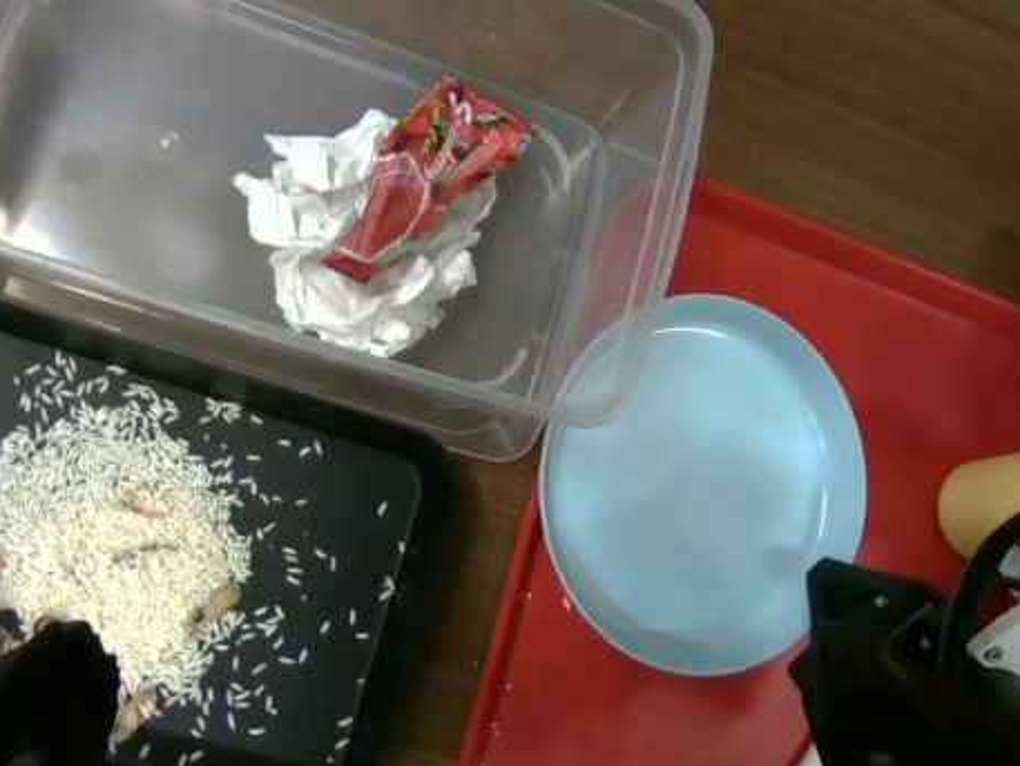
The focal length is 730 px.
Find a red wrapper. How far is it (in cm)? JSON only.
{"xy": [456, 141], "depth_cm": 35.2}
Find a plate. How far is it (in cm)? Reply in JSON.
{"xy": [706, 492], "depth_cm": 37.8}
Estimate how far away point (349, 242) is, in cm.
31.1
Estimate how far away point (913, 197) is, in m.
0.43
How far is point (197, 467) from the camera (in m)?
0.33
